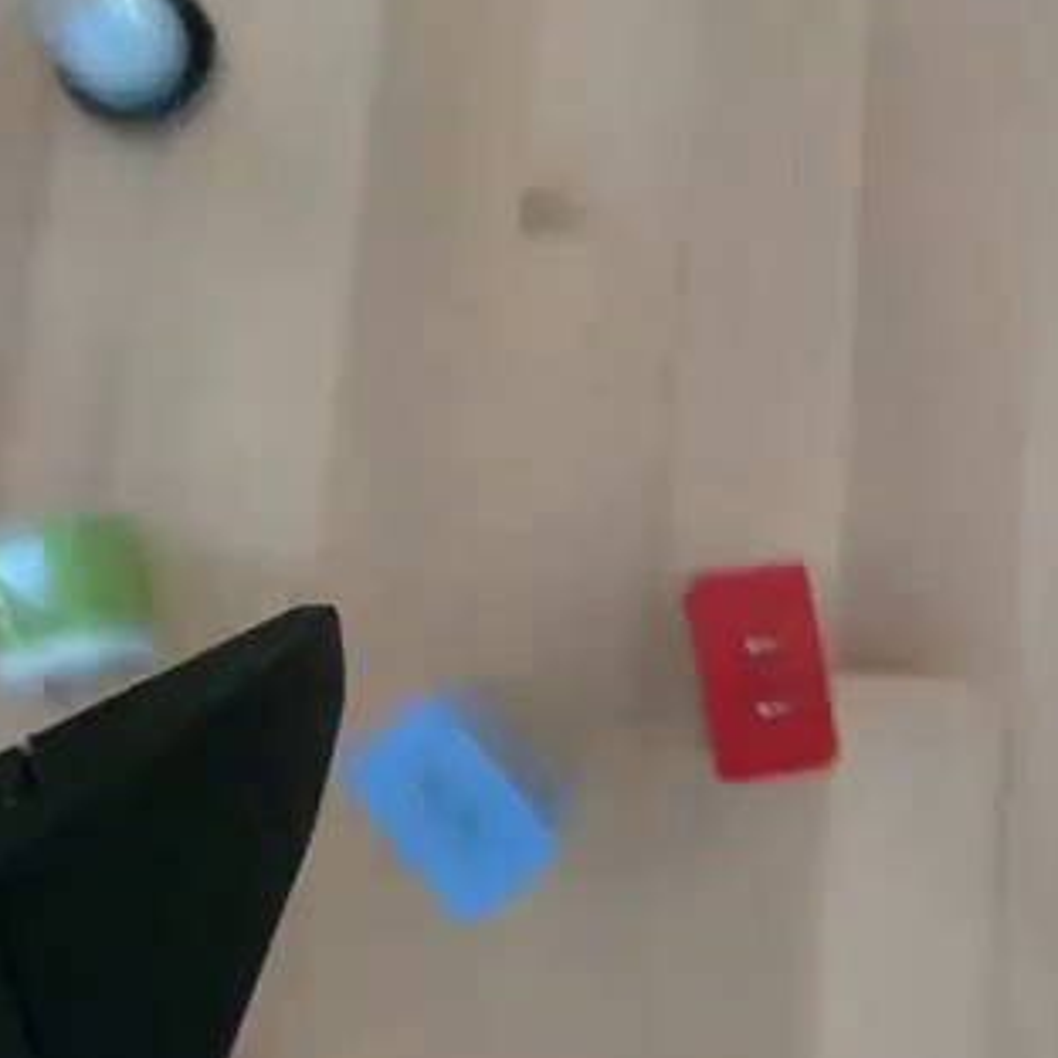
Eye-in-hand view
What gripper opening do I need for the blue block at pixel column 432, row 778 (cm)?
3.2 cm.
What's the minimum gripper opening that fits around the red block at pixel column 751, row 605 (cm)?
2.7 cm.
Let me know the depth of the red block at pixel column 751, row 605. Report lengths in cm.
24.5 cm.
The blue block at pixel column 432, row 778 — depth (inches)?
9.5 in.
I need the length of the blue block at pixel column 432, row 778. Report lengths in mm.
45 mm.
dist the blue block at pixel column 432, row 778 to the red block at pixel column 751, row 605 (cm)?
8.0 cm.
